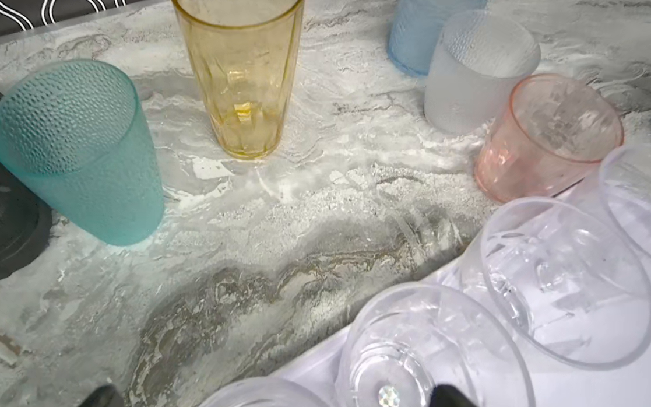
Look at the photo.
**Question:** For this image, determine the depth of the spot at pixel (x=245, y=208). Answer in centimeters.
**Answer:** Close to 31.2 cm.

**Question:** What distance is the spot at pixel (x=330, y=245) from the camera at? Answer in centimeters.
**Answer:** It's about 30.7 cm away.

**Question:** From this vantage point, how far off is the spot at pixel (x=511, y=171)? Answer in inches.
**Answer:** About 12.0 in.

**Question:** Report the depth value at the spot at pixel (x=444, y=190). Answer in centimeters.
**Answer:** About 34.1 cm from the camera.

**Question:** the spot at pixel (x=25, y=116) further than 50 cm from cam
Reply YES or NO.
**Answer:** NO.

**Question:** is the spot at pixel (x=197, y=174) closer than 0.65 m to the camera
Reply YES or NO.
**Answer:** YES.

